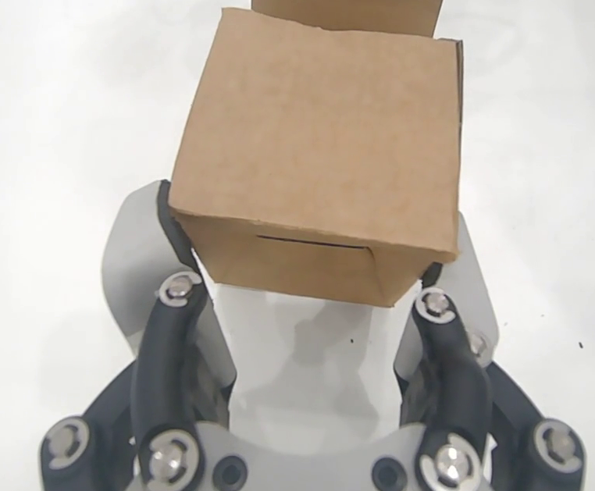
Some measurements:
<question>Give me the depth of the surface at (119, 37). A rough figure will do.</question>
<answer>236 mm from the camera.</answer>
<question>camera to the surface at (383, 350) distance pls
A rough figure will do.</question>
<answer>Around 162 mm.</answer>
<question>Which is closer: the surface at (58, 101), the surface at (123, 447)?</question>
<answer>The surface at (123, 447) is the nearer one.</answer>
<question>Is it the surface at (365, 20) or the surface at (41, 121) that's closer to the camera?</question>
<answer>The surface at (365, 20) is closer to the camera.</answer>
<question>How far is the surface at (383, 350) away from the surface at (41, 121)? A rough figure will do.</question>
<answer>Around 228 mm, point to point.</answer>
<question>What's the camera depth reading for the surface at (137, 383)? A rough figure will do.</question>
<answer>Its depth is about 73 mm.</answer>
